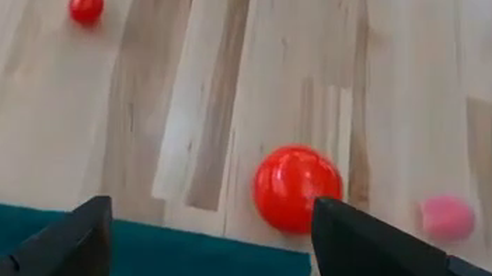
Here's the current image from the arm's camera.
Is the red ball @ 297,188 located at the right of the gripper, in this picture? yes
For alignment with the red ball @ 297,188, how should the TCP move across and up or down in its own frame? right: 5.9 centimetres, then down: 6.3 centimetres
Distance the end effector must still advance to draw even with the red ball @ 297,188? 14.7 centimetres
